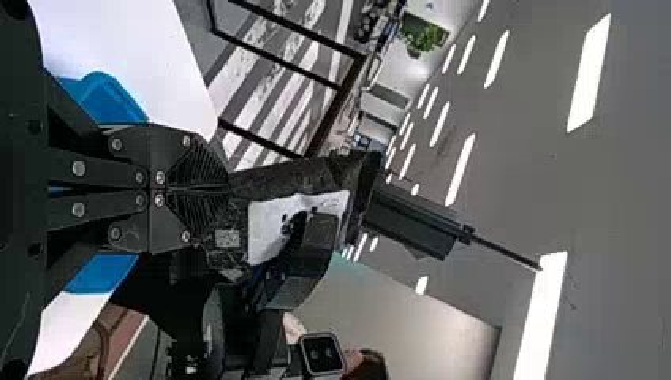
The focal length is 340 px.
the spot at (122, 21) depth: 43.7 cm.
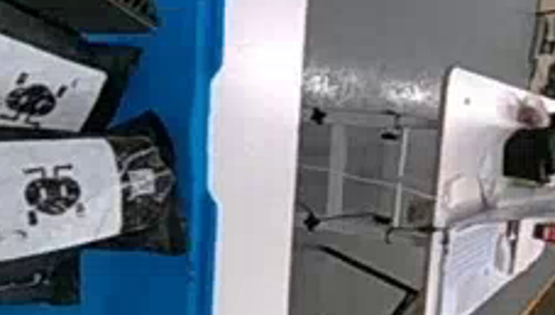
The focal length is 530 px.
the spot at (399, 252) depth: 257.8 cm.
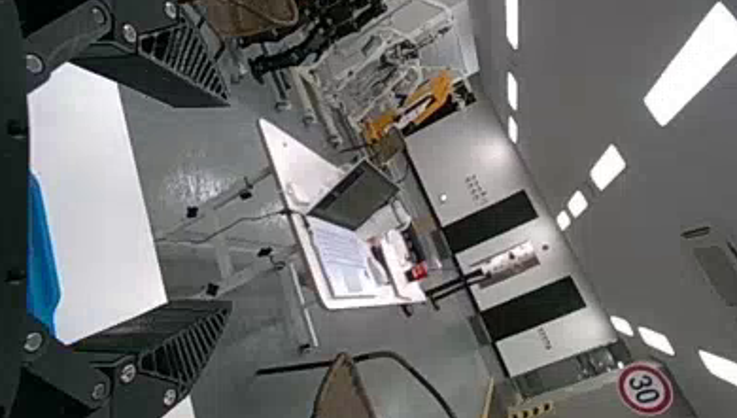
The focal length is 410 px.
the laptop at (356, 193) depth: 125.1 cm.
